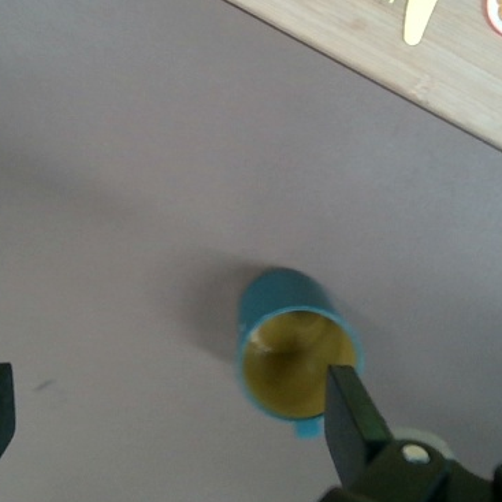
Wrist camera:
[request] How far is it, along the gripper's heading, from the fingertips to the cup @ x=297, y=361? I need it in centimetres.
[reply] The cup @ x=297, y=361: 25.4cm.
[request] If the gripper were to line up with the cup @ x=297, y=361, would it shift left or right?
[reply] Pretty sure it's right.
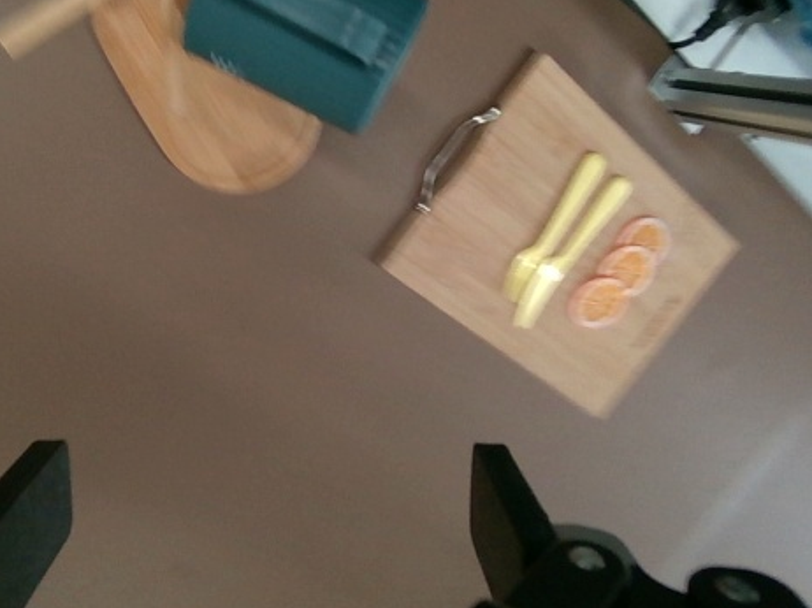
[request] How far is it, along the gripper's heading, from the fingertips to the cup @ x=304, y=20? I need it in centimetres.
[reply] The cup @ x=304, y=20: 14.3cm.
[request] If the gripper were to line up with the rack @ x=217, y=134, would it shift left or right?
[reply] Pretty sure it's left.
